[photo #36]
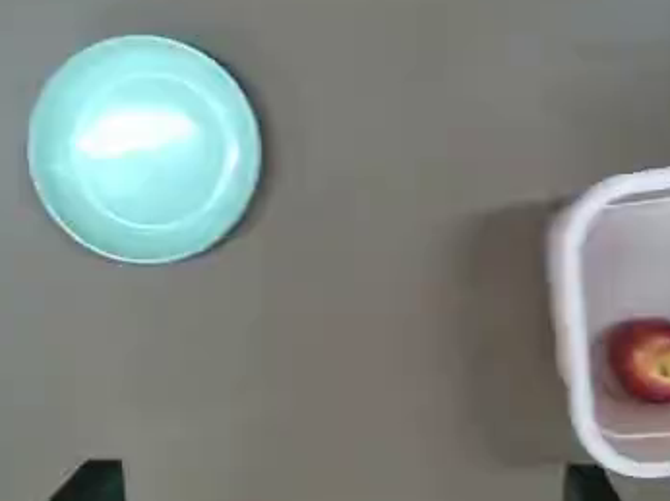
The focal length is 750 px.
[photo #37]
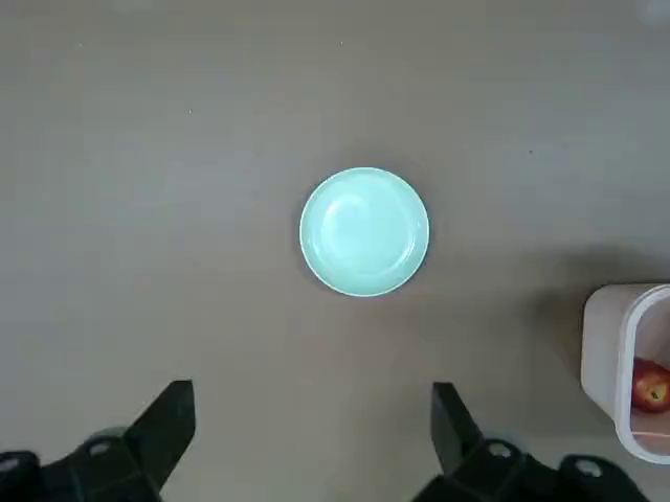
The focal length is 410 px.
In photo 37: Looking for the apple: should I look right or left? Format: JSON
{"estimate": "right"}

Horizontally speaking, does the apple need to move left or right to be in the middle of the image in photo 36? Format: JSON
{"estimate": "left"}

